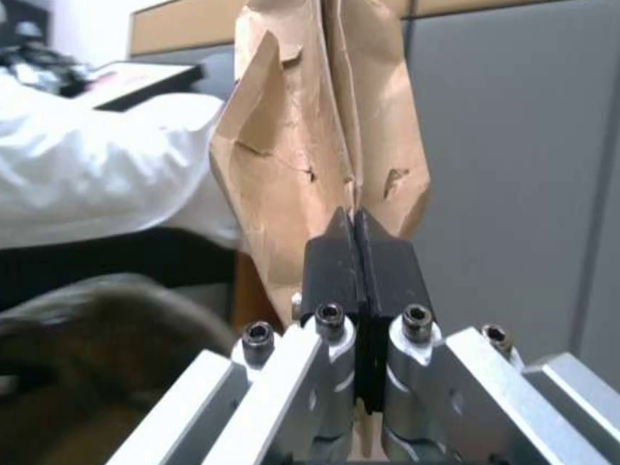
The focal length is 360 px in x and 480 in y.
- the spot at (62, 277) z distance from camera (millimeters): 827
- depth at the spot at (196, 159) (millimeters): 932
- the spot at (210, 219) depth value (millimeters): 1050
- closer to viewer the spot at (189, 256) vs the spot at (41, 237): spot at (41, 237)
- the spot at (115, 153) distance to camera (millimeters): 822
